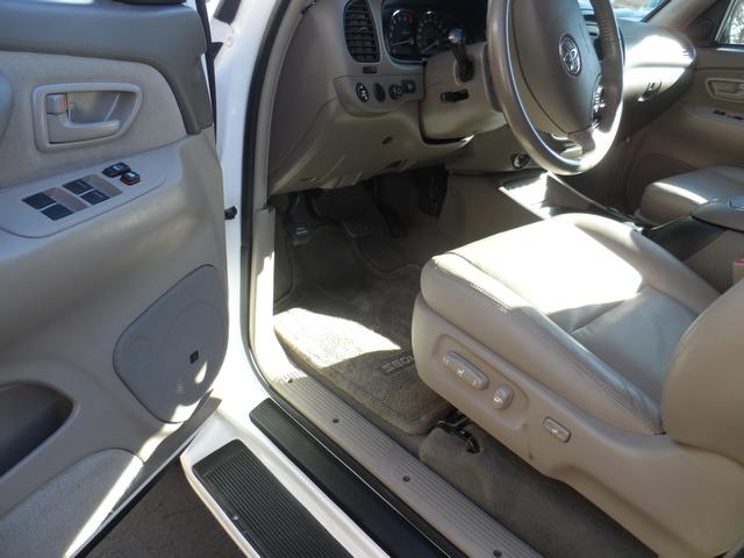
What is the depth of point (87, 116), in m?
0.57
